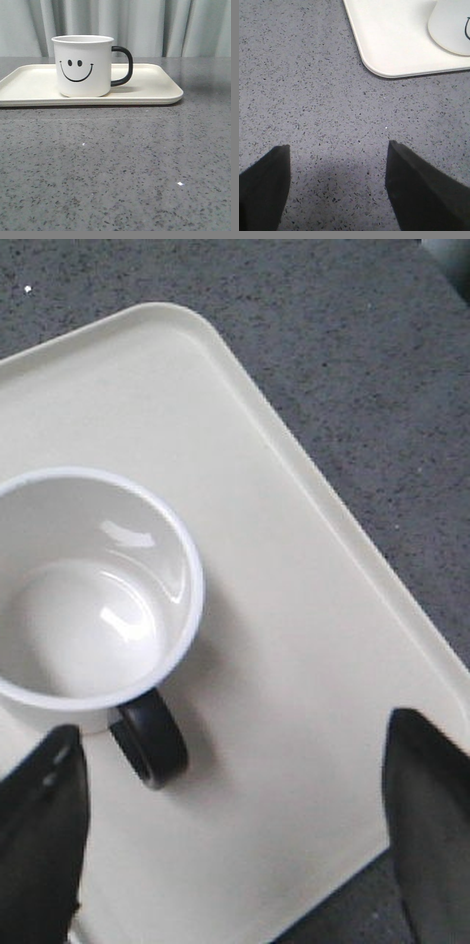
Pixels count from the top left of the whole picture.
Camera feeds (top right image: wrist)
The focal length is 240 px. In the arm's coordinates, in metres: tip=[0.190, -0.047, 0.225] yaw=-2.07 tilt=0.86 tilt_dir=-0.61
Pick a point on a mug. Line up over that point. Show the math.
Mug: at (461, 26)
Spot straight below the gripper: (319, 200)
Gap right in the picture ≈ 0.156 m
Gap up in the picture ≈ 0.194 m
Picture right, in the arm's axes = (cos(yaw), sin(yaw)) = (cos(-2.07), sin(-2.07)) = (-0.479, -0.878)
Picture up, in the arm's axes = (-sin(yaw), cos(yaw)) = (0.878, -0.479)
Move = gap right × picture right + gap up × picture up = 0.156 × (-0.479, -0.878) + 0.194 × (0.878, -0.479) = (0.096, -0.230) m
Target = tip + move = (0.190, -0.047) + (0.096, -0.230) = (0.286, -0.277) m
Distance to move = √(0.096² + (-0.230)²) = 0.249 m
Already lined up (within 0.02 m)? 0.249 ≥ 0.02, so no
